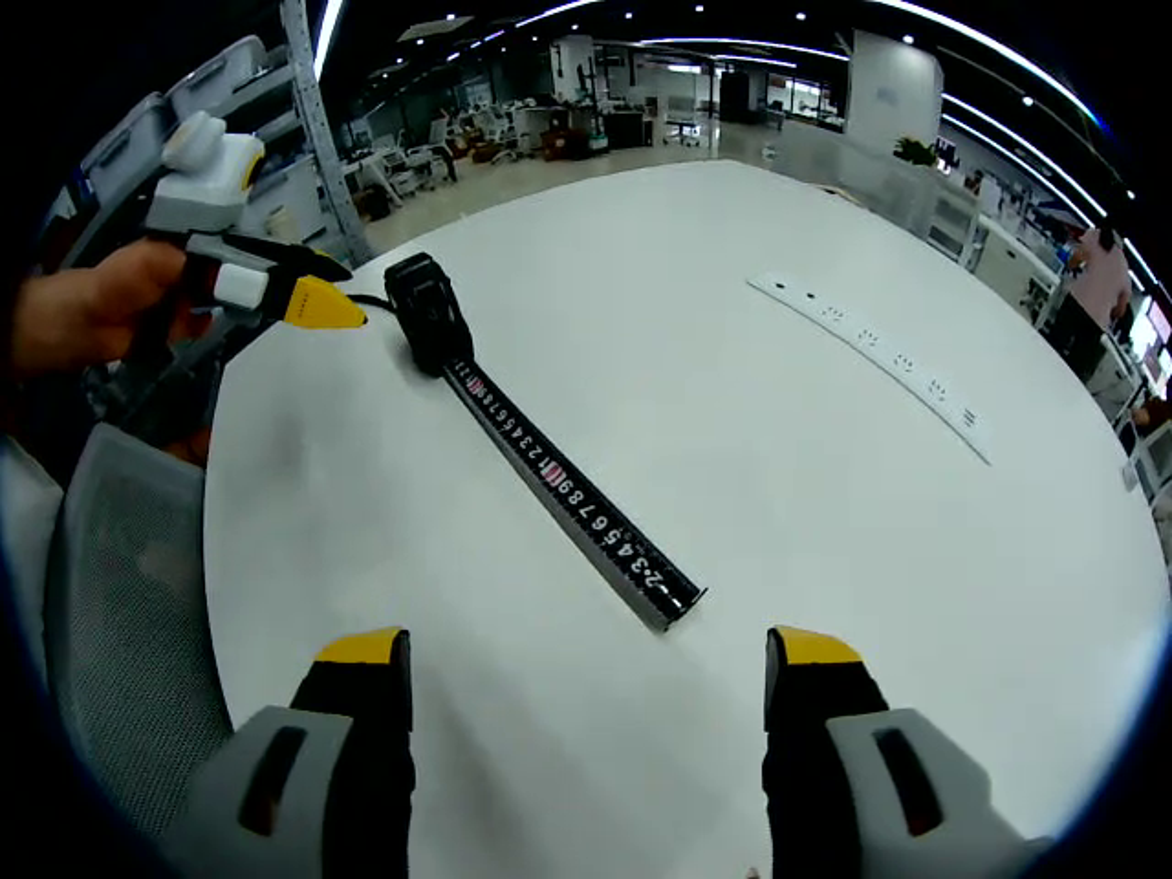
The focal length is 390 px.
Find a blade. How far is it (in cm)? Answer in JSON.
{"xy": [566, 488], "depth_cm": 20.3}
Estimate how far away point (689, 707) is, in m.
0.148
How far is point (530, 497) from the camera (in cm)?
21.8
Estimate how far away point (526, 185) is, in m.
2.945
